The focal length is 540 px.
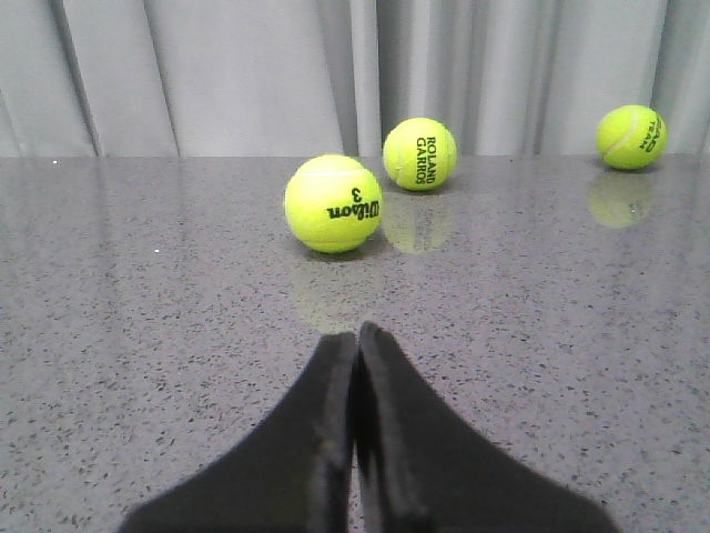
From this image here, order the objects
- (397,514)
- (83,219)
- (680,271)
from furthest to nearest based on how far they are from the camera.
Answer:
(83,219) > (680,271) > (397,514)

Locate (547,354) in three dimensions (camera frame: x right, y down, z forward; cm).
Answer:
(9.4, 5.6, 26.9)

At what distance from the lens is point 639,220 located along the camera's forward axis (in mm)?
435

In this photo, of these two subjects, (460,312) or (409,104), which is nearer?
(460,312)

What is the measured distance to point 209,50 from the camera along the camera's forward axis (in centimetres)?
60.1

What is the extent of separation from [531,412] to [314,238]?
181mm

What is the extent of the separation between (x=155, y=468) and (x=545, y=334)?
19.5 centimetres

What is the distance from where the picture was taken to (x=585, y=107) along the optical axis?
2.060 feet

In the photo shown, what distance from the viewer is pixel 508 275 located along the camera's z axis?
349 mm

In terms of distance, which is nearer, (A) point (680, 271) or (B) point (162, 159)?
(A) point (680, 271)

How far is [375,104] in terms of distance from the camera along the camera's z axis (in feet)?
2.038

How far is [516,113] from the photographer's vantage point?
2.066ft

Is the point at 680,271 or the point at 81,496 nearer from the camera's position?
the point at 81,496

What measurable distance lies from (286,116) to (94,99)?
0.215 metres

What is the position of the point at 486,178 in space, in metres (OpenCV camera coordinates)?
(0.133, -0.065, 0.553)

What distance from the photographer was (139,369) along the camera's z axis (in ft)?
0.868

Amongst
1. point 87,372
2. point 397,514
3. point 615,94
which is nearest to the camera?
point 397,514

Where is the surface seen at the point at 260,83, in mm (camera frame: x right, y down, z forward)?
(-108, -178, 614)

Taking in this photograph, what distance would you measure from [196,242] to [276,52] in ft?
0.929

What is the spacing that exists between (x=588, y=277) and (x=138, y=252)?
0.308 meters

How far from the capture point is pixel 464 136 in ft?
2.157

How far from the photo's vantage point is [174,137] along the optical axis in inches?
25.43

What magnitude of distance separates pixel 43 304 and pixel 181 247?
3.94 inches
